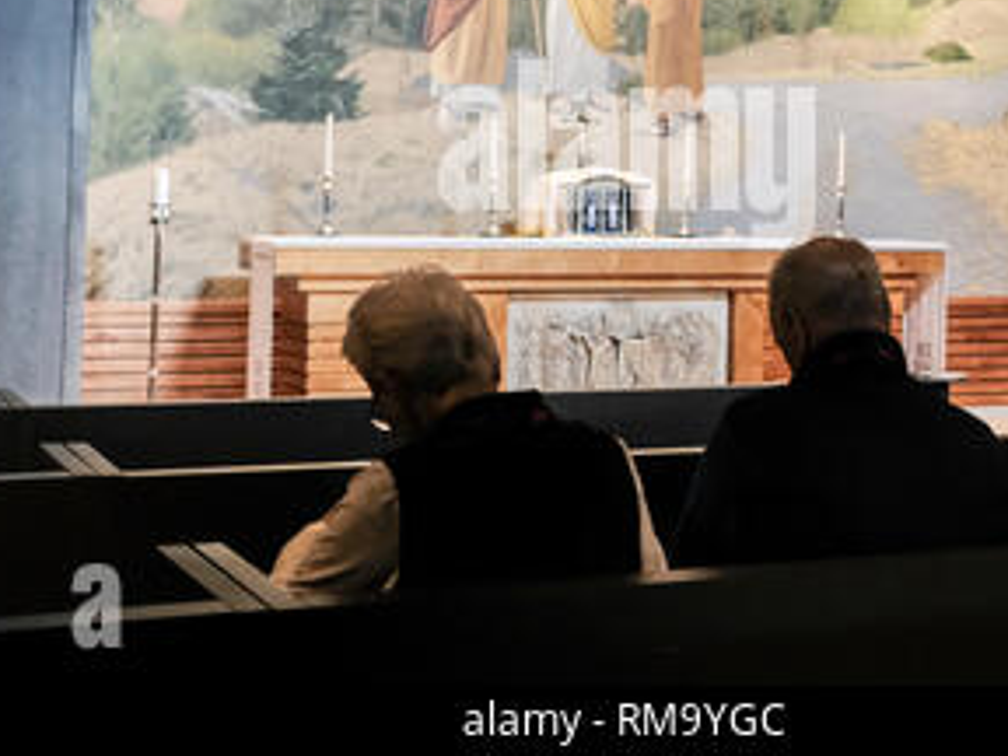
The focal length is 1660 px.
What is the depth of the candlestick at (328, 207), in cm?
869.5
